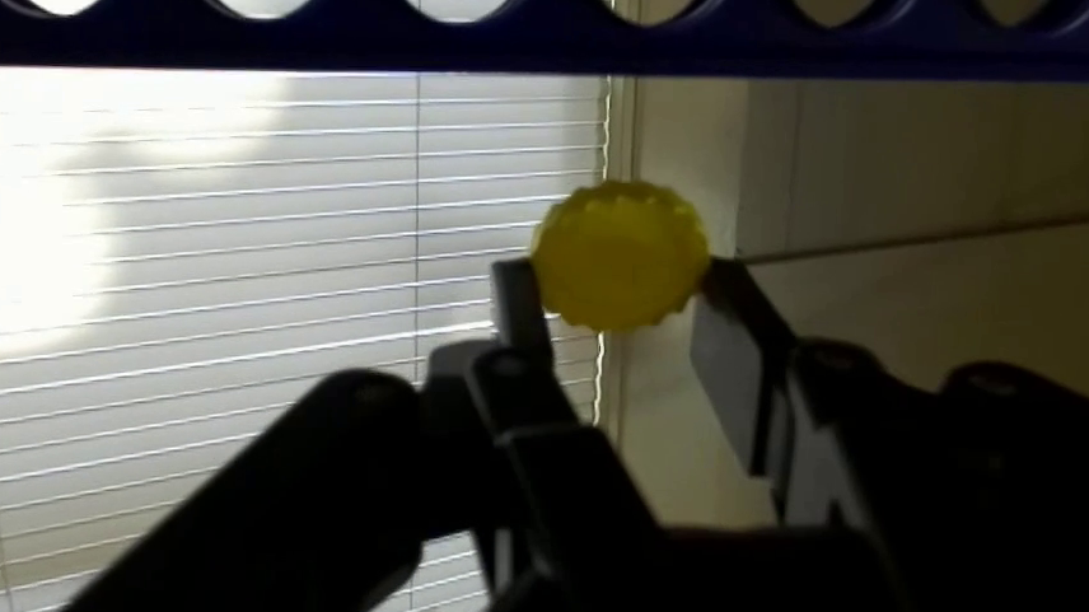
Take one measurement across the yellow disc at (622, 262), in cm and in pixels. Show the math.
Physical size ≈ 2.8 cm
Endpoints: (599, 182), (641, 326)
Apparent size = √((641 − 599)² + (326 − 182)²) = 150 px
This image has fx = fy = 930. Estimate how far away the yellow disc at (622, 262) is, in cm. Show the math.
Distance = focal length × physical size ÷ apparent size = 930 × 2.8 ÷ 150 = 17.4 cm
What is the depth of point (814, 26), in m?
0.171
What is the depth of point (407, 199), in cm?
73.2
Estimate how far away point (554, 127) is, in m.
0.777
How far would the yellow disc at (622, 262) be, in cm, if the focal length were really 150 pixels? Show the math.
Distance = focal length × physical size ÷ apparent size = 150 × 2.8 ÷ 150 = 2.8 cm
